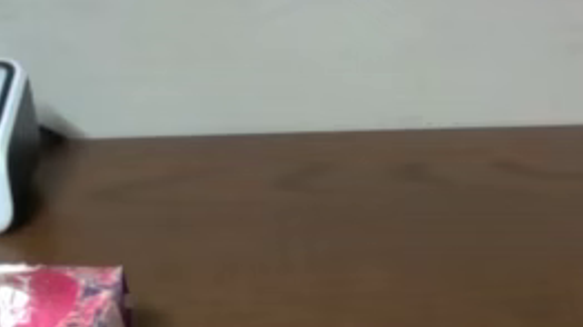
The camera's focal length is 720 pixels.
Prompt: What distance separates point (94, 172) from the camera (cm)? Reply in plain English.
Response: Point (94, 172) appears at a camera distance of 55.8 cm.

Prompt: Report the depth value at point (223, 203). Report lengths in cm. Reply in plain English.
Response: Point (223, 203) appears at a camera distance of 50.8 cm.

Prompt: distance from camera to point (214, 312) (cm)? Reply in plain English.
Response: Along the camera's viewing axis, point (214, 312) is 39.5 cm out.

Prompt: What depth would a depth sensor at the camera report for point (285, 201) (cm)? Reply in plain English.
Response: In camera coordinates, point (285, 201) has a depth of 51.0 cm.

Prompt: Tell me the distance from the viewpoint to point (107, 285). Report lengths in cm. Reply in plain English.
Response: In this image, the depth of point (107, 285) is roughly 31.7 cm.

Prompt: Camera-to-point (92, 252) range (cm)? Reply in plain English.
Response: From where the picture was taken, point (92, 252) is about 45.3 cm away.

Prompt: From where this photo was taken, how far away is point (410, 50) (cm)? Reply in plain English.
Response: The depth at point (410, 50) is 58.7 cm.

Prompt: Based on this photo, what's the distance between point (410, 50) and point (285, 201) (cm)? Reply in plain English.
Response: In the real scene, point (410, 50) and point (285, 201) are separated by 16.9 cm, point to point.

